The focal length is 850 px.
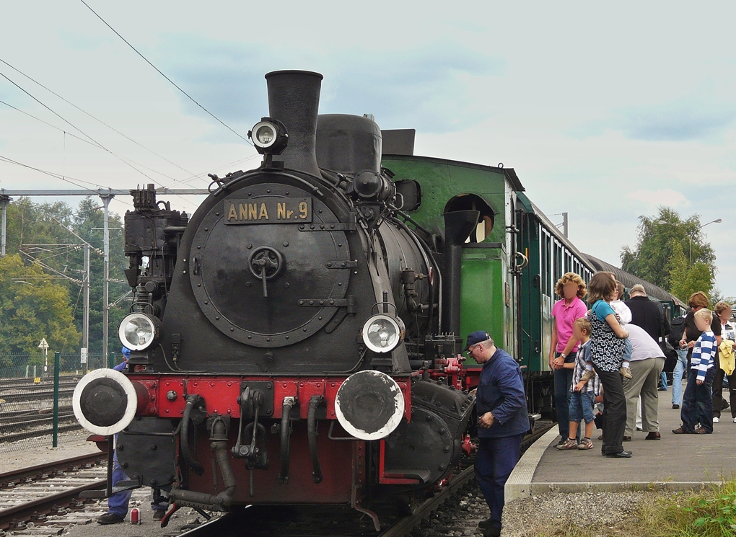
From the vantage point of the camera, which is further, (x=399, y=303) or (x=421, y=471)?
(x=399, y=303)

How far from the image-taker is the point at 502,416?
638 centimetres

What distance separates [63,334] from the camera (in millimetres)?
32706

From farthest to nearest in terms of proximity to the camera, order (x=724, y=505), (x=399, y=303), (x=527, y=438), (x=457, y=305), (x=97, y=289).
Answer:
(x=97, y=289) > (x=527, y=438) > (x=457, y=305) > (x=399, y=303) > (x=724, y=505)

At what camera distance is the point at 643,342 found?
8064 millimetres

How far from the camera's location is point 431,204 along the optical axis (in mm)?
9316

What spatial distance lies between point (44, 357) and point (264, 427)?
1005 inches

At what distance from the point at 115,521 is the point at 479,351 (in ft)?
11.4

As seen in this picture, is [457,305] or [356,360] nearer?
[356,360]

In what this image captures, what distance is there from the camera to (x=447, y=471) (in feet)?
19.3

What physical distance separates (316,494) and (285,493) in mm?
219

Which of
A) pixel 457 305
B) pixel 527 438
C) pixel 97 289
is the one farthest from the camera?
pixel 97 289

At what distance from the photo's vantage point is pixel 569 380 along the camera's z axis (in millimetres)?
8446

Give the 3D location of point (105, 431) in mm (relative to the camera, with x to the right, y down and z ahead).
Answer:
(-1731, 1077, 5678)

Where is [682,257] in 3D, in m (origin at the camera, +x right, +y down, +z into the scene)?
(17.08, -0.59, 45.91)

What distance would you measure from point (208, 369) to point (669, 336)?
7843mm

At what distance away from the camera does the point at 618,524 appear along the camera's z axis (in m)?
5.24

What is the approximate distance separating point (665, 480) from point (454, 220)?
3.21 metres

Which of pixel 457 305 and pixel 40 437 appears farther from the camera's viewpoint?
pixel 40 437

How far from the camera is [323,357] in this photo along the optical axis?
20.4 feet

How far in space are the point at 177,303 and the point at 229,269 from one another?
527 millimetres

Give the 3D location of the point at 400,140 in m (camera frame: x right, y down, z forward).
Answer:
(0.41, -1.59, 10.58)

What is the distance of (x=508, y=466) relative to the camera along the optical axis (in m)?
6.47
